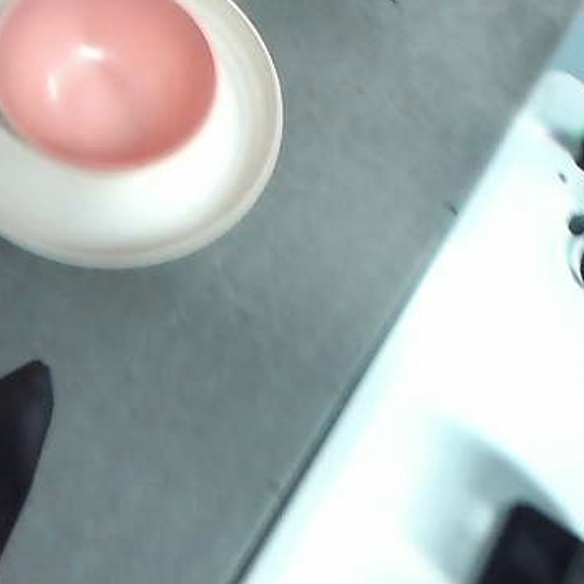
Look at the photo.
**Looking down from my wrist, is the white plate at column 150, row 214 off to my left? (Y/N)**
Y

**Please estimate how far the bowl at column 100, row 64 lies ahead of the gripper tips along its pointing axis.**
353 millimeters

**Advance the TCP 200 millimeters along its approach direction: would it remain short of the white plate at column 150, row 214? (Y/N)**
Y

